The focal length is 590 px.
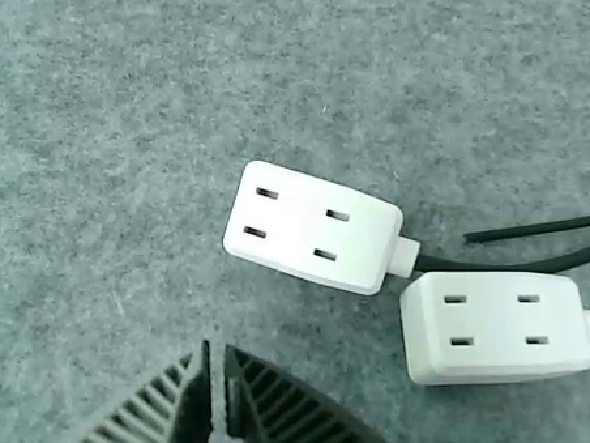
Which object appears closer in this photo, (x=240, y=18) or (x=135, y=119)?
(x=135, y=119)

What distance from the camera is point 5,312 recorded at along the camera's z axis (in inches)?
7.15

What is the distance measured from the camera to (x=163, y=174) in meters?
0.207

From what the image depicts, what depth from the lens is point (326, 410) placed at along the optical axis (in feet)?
0.340

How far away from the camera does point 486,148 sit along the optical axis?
216mm

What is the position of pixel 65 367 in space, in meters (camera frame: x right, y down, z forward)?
(-0.069, 0.044, 0.175)

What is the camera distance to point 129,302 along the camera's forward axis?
18.5 cm

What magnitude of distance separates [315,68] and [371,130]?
3.4 cm

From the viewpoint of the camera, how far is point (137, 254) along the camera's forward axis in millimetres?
193

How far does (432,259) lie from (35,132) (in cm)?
14.6

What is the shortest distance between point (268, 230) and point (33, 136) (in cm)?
10.0

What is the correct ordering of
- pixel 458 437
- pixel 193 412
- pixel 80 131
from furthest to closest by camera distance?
pixel 80 131 > pixel 458 437 > pixel 193 412

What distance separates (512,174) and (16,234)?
0.560 feet

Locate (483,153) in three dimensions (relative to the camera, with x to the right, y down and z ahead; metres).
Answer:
(0.067, -0.024, 0.215)

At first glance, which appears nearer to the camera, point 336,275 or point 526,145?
point 336,275

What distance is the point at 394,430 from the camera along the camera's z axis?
0.559 ft

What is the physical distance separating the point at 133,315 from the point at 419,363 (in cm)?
8.8

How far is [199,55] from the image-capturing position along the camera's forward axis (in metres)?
0.231

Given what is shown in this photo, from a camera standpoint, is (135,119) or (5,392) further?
(135,119)

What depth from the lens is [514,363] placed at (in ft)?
0.522

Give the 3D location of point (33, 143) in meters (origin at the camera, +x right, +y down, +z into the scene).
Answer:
(-0.093, -0.028, 0.211)

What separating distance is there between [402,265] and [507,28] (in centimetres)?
12.3

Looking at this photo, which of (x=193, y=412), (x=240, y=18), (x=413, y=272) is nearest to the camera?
(x=193, y=412)
